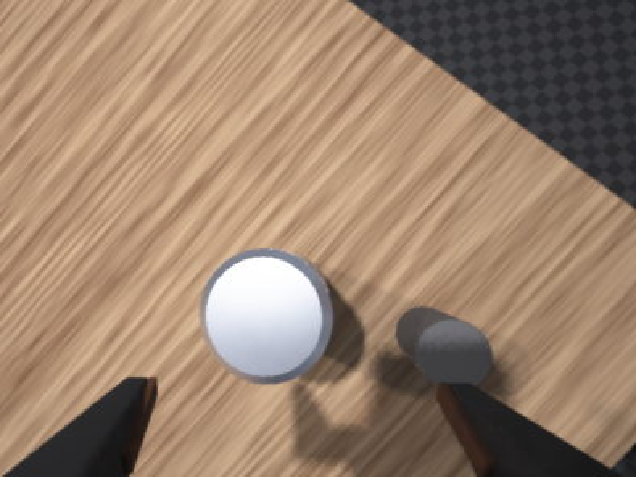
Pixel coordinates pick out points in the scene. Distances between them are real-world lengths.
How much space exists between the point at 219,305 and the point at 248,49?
0.218 meters

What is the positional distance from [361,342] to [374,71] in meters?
0.183

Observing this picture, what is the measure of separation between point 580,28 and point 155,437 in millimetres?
1179

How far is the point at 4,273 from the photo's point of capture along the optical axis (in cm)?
30.6

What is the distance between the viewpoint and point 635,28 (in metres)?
1.061

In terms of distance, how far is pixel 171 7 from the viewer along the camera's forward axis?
31.7 centimetres

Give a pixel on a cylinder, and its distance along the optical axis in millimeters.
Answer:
[443, 347], 235 millimeters

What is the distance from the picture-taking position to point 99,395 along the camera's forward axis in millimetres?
301

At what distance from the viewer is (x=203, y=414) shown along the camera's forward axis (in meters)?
0.300

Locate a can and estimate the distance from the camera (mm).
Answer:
(266, 315), 171 mm

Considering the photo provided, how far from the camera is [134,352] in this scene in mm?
303

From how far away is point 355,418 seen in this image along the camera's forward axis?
300 millimetres

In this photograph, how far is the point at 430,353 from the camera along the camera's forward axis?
23.5 centimetres

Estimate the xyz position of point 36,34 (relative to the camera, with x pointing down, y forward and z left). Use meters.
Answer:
(-0.162, 0.317, 0.223)

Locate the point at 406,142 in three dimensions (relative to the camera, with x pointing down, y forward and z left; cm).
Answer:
(-6.4, 31.0, -5.7)
